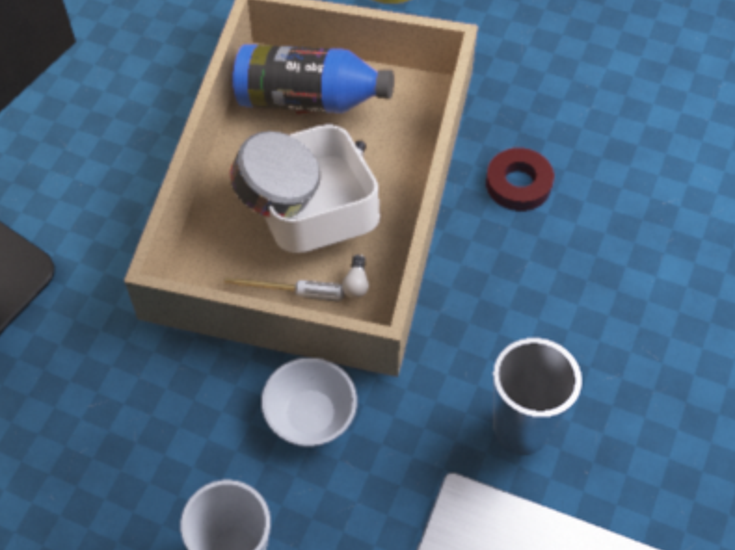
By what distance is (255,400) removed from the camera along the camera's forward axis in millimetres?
1078

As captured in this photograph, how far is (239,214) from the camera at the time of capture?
1.179 meters

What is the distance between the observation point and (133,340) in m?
1.108

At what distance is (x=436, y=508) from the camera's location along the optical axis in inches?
39.96
